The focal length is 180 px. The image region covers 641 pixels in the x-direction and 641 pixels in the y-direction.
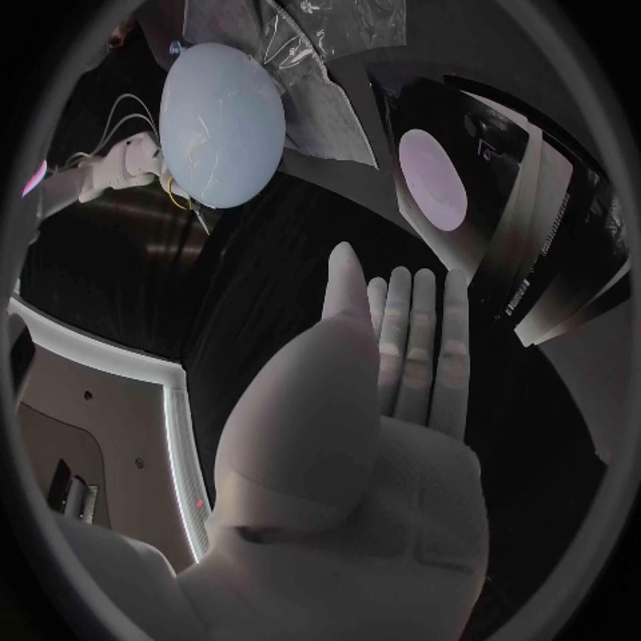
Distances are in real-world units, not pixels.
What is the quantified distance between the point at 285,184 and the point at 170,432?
166.3cm

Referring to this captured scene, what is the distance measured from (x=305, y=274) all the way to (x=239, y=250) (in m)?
0.701

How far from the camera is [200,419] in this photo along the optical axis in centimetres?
110.5

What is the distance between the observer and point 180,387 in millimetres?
1283

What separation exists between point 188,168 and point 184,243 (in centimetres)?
124.7

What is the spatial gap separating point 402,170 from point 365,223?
0.553 meters

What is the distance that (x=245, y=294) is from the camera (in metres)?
1.039

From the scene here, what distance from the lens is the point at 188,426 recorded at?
1137 millimetres

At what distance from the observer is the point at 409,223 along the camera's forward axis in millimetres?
241

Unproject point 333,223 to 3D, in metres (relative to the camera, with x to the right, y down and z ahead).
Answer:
(0.050, -0.349, 0.769)

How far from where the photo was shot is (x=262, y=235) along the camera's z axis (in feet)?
3.513

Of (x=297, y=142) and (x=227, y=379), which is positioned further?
(x=227, y=379)

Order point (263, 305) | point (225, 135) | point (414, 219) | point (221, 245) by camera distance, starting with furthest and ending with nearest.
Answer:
1. point (221, 245)
2. point (263, 305)
3. point (414, 219)
4. point (225, 135)

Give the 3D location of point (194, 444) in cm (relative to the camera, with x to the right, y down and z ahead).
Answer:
(-98.9, 76.5, 107.8)

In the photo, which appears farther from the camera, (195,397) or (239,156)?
(195,397)

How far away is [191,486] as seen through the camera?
33.96 inches

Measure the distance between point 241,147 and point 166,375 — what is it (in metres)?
1.717

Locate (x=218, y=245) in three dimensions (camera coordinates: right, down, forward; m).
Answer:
(-0.795, -0.466, 1.218)

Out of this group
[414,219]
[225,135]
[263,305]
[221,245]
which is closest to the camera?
[225,135]

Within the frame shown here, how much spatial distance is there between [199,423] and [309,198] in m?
1.458

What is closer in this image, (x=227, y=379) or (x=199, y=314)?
(x=227, y=379)

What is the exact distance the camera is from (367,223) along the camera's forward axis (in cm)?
66.3

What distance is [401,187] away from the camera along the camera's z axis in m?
0.188
